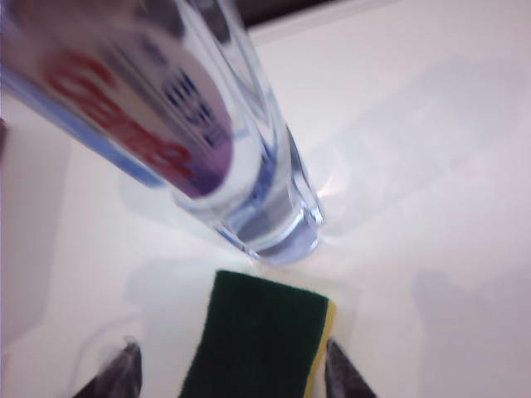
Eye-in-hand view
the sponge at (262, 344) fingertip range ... 4.7 inches
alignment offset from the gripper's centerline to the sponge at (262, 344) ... right 0.1 inches, then down 3.7 inches
